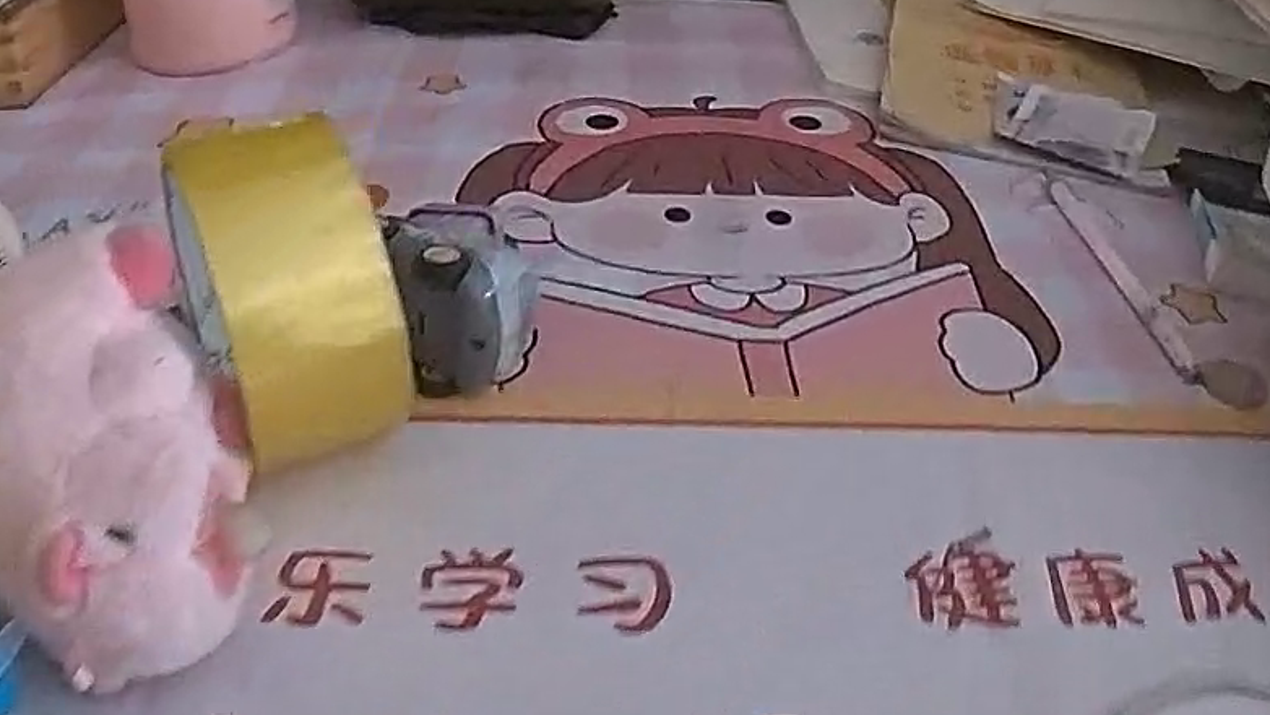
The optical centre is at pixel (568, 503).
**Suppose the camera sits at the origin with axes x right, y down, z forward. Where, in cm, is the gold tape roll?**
(-5.2, -5.2, 28.1)

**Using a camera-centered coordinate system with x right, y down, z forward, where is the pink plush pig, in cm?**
(-8.6, 0.6, 25.1)

